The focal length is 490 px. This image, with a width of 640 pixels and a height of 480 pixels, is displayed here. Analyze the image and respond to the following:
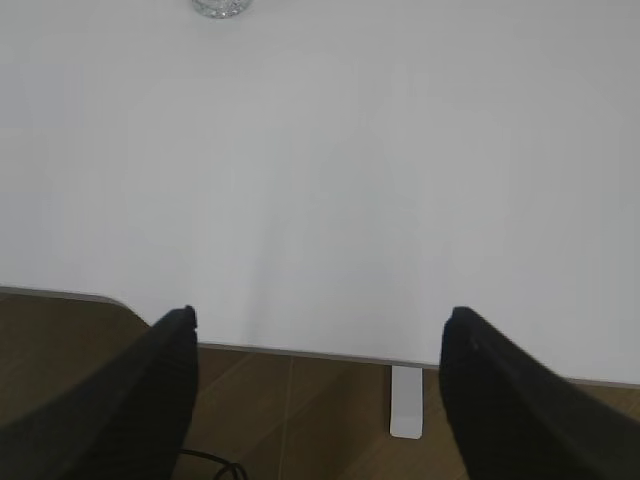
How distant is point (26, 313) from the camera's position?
111.4cm

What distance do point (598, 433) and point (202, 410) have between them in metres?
1.079

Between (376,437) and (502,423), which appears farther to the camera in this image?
(376,437)

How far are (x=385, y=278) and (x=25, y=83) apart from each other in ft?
1.087

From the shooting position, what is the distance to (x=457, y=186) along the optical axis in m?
0.377

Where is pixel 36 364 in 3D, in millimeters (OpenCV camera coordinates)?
(-617, 309, 1069)

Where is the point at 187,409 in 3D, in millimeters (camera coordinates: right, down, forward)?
(-30, 41, 109)

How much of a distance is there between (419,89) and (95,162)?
0.267 m

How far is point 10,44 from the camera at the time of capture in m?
0.423

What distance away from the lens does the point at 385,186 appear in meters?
0.375

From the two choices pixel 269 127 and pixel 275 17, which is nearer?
pixel 269 127

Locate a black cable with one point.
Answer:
(228, 466)

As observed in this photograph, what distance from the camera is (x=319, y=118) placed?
40.1 cm

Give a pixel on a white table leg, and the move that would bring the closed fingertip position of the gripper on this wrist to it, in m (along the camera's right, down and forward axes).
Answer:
(406, 402), offset (0.179, 0.356, 0.918)

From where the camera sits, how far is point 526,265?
1.150 feet

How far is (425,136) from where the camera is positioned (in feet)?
1.301

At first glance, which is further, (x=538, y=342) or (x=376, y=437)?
(x=376, y=437)

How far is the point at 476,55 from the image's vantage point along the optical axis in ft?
1.436

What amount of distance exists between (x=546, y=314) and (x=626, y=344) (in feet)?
0.176
